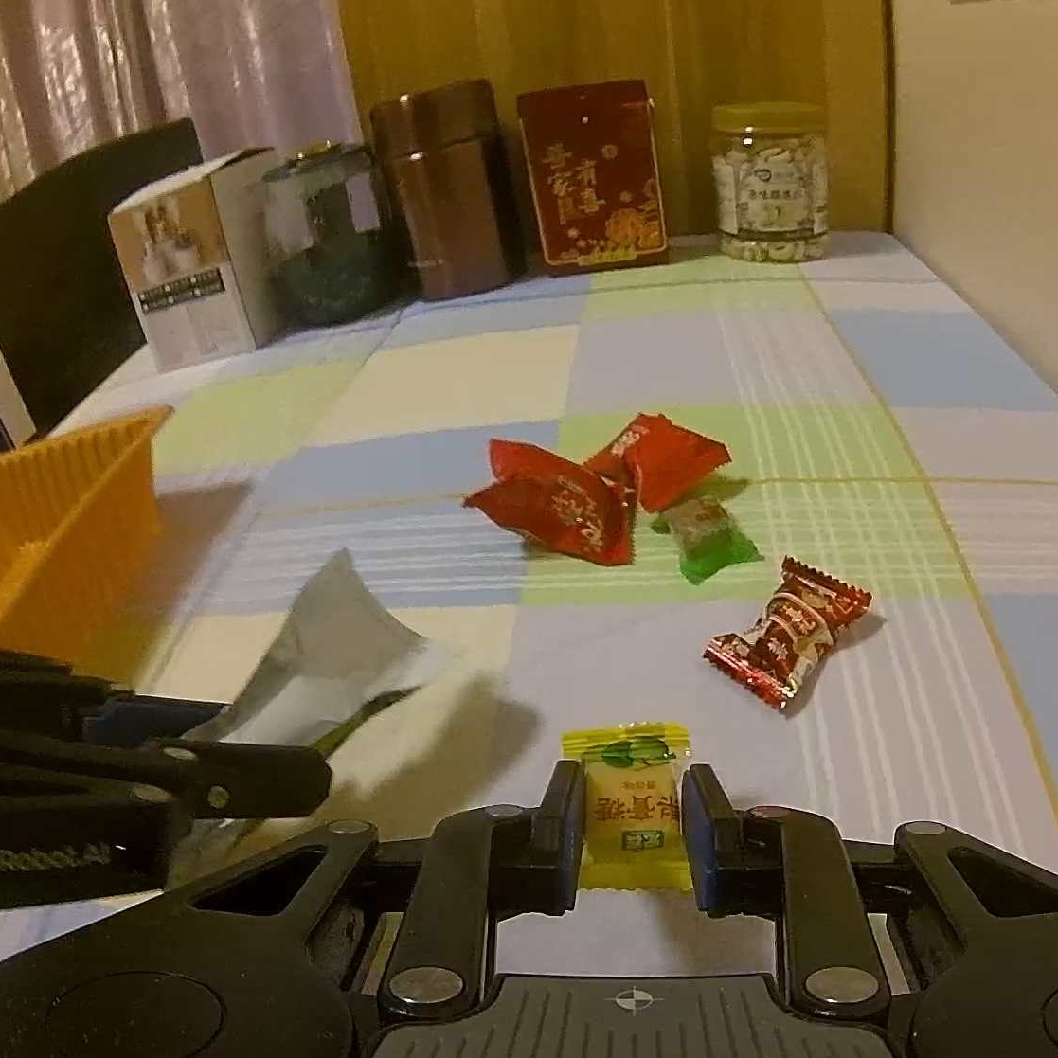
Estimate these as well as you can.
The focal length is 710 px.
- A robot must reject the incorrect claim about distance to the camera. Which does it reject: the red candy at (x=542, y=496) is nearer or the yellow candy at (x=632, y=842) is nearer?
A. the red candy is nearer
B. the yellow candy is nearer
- A
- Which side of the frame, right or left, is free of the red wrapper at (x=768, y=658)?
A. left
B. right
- A
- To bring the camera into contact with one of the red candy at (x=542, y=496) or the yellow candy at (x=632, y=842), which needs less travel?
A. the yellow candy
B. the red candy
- A
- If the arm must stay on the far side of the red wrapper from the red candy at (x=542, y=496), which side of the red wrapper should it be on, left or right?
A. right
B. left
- A
